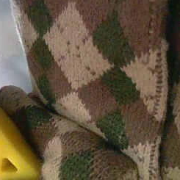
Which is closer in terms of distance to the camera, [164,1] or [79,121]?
[164,1]

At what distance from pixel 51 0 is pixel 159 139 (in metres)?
0.055

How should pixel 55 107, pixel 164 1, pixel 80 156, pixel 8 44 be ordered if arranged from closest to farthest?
pixel 164 1 < pixel 80 156 < pixel 55 107 < pixel 8 44

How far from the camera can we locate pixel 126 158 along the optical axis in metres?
0.087

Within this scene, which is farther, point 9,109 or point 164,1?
point 9,109

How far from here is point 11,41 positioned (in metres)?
0.142

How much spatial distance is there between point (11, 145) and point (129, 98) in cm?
4.6

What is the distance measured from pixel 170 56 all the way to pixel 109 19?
1.9 cm

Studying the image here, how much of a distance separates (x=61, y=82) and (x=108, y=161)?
0.115 ft

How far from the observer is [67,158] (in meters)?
0.090

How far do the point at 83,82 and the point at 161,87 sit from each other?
30mm

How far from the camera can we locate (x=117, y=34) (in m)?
0.075

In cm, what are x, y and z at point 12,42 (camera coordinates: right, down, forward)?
(-3.9, -2.3, 14.2)

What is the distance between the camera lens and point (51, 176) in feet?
0.302

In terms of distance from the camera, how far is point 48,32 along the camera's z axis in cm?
10.2

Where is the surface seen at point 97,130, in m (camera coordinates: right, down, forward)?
(0.002, 0.014, 0.097)

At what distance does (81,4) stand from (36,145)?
55mm

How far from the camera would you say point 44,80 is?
0.114 m

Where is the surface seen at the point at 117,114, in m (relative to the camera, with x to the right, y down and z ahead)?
(0.008, 0.007, 0.087)

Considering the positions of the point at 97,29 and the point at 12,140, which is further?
the point at 12,140

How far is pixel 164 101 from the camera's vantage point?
7.4cm

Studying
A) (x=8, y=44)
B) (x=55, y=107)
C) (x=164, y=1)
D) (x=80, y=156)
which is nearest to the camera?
(x=164, y=1)

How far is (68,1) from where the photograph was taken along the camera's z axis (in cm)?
8.8
